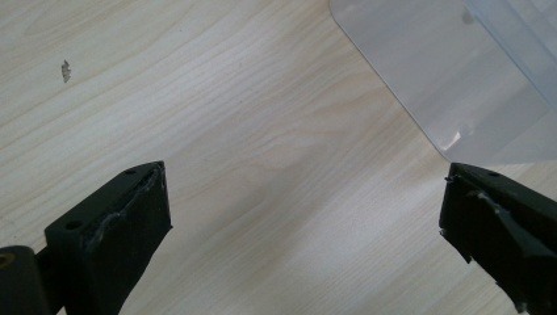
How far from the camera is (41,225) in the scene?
0.181 meters

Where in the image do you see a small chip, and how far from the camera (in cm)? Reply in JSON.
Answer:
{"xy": [65, 71], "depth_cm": 19.5}

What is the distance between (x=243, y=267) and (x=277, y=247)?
0.084ft

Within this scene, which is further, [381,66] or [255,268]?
[381,66]

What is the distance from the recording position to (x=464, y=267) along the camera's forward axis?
0.195 meters

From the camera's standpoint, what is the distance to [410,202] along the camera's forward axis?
198 millimetres

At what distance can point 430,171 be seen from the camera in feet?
0.665

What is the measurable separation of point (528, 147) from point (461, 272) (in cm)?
10.3

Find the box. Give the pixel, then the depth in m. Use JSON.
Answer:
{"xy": [460, 79], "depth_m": 0.211}

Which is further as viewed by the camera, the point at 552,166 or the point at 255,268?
the point at 552,166

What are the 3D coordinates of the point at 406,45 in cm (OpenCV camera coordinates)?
(9.6, -8.5, 21.3)

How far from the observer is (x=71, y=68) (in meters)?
0.196

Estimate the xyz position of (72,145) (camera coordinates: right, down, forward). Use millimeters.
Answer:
(-137, -8, 189)

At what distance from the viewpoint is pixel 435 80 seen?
0.211 meters

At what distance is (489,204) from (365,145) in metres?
0.133

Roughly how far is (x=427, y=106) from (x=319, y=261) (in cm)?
13.6

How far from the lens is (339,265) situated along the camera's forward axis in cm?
19.0

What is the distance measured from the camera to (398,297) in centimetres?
18.9
